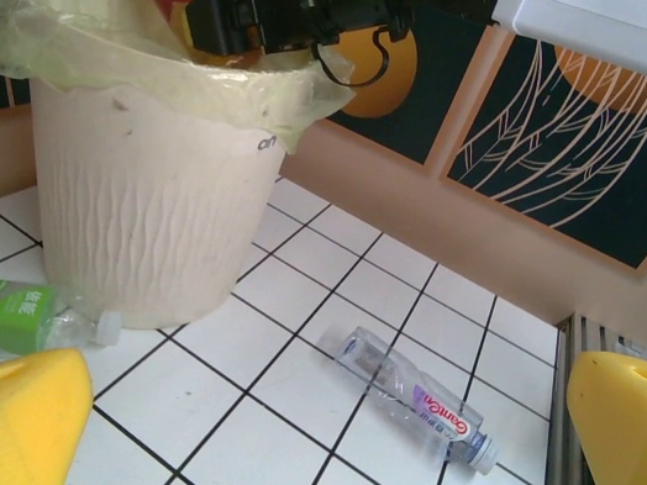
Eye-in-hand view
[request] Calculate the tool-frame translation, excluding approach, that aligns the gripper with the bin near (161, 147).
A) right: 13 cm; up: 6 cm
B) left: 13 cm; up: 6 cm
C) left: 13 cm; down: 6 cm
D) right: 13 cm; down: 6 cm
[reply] C
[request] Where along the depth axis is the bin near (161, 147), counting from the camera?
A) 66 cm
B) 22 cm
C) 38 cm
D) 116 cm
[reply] C
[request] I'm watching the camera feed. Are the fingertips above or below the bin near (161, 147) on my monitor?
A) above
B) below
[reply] B
